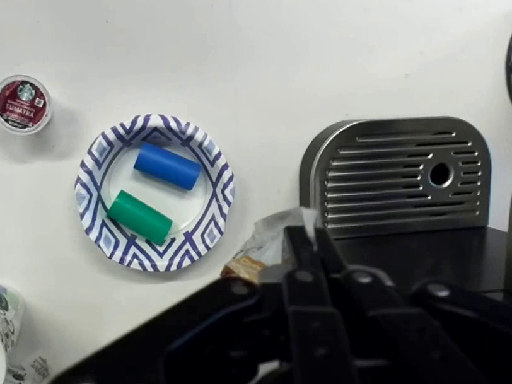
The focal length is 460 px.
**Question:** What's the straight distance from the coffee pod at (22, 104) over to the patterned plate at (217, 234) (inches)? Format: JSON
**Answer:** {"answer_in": 8.3}

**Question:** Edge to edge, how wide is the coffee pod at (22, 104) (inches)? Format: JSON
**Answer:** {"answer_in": 1.9}

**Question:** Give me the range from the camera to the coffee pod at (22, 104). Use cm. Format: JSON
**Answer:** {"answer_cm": 39.9}

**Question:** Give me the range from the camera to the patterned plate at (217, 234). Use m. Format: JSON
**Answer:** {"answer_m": 0.456}

